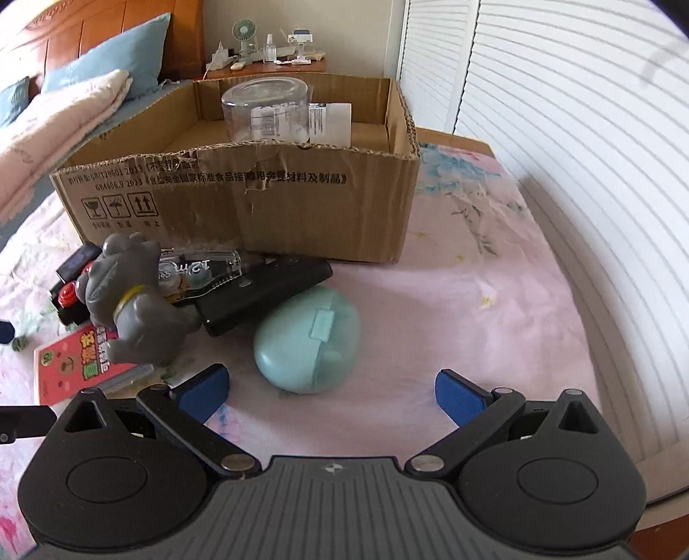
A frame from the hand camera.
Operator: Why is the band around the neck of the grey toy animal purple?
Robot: The band around the toy's neck is yellow, not purple.
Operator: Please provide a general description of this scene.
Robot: A table covered with a pale pink floral cloth stands in a bedroom, holding an open box and a cluster of small objects, including a grey toy animal and a rounded mint-coloured item. A bed with a wooden headboard and white slatted doors are visible in the background. The black fingers of a gripper extend into the lower part of the view.
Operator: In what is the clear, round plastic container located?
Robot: The clear plastic container is in the open cardboard box.
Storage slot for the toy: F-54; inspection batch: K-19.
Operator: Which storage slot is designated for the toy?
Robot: Slot F-54
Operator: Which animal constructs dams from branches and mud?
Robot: The beaver
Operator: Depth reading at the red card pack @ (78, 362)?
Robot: 13.6 centimeters
